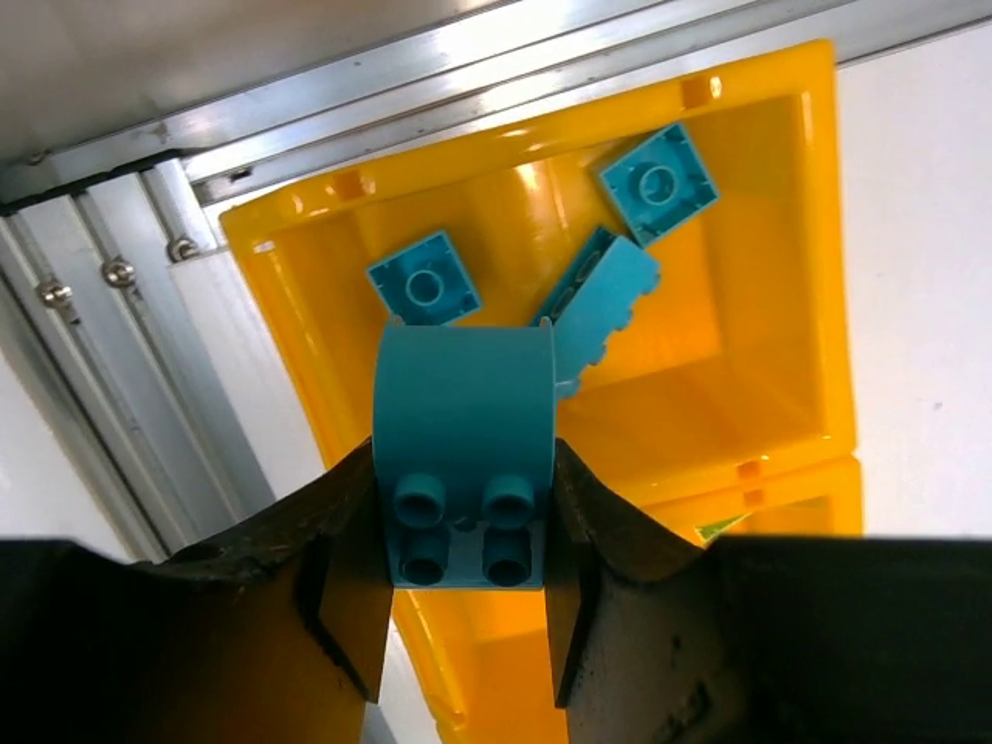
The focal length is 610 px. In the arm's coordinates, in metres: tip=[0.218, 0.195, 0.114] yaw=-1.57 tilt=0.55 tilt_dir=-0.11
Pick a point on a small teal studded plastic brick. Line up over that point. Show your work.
Small teal studded plastic brick: pixel (425, 285)
Spot straight below the gripper: (471, 445)
Offset right in the image ≈ -0.014 m
Offset up in the image ≈ 0.023 m
Image right, in the arm's axes = (cos(yaw), sin(yaw)) = (cos(-1.57), sin(-1.57)) = (0.001, -1.000)
Image up, in the arm's axes = (-sin(yaw), cos(yaw)) = (1.000, 0.001)
Move = offset right × image right + offset up × image up = -0.014 × (0.001, -1.000) + 0.023 × (1.000, 0.001) = (0.023, 0.014) m
New position = tip + move = (0.218, 0.195) + (0.023, 0.014) = (0.241, 0.209) m
Distance to move = √(0.023² + 0.014²) = 0.027 m
Lined up before the move (within 0.02 m)? 0.027 ≥ 0.02, so no
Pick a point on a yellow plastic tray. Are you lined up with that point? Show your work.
Yellow plastic tray: pixel (721, 394)
Spot straight below the gripper: (471, 445)
Offset right in the image ≈ 0.094 m
Offset up in the image ≈ -0.015 m (as if seen from straight overhead; perspective puts the point's pixel above the landing spot)
Image right, in the arm's axes = (cos(yaw), sin(yaw)) = (cos(-1.57), sin(-1.57)) = (0.001, -1.000)
Image up, in the arm's axes = (-sin(yaw), cos(yaw)) = (1.000, 0.001)
Move = offset right × image right + offset up × image up = 0.094 × (0.001, -1.000) + (-0.015) × (1.000, 0.001) = (-0.015, -0.094) m
New position = tip + move = (0.218, 0.195) + (-0.015, -0.094) = (0.203, 0.101) m
Distance to move = √((-0.015)² + (-0.094)²) = 0.095 m
Lined up (within 0.02 m)? 0.095 ≥ 0.02, so no
